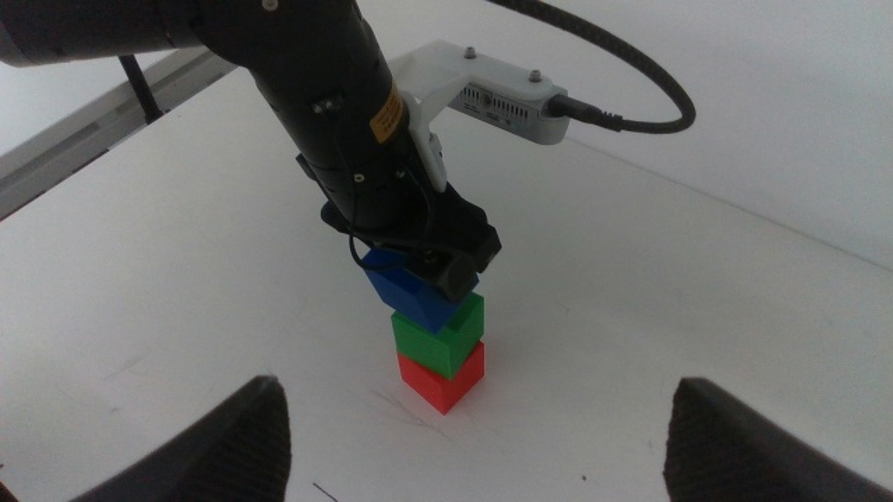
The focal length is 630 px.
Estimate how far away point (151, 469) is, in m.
0.082
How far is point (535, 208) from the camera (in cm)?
66.0
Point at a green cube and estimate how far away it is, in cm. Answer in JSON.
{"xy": [438, 349], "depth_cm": 45.5}
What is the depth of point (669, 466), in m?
0.118
